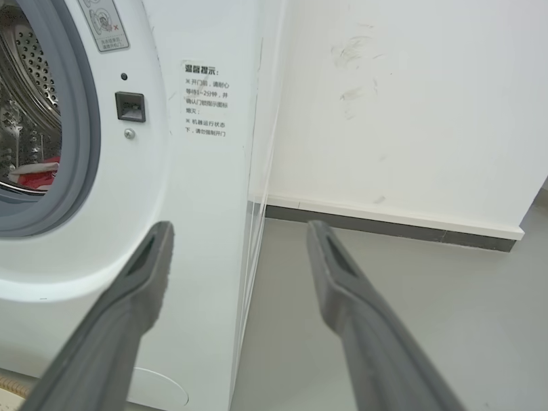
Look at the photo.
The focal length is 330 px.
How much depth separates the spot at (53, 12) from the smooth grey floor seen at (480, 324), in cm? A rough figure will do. 53 centimetres
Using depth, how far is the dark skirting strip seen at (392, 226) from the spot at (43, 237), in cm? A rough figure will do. 86 centimetres
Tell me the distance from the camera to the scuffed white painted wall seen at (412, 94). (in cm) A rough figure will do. 79 centimetres
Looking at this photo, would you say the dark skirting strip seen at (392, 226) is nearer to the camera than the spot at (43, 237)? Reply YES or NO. NO
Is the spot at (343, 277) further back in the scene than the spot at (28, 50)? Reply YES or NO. NO
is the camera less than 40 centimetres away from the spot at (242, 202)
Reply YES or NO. YES
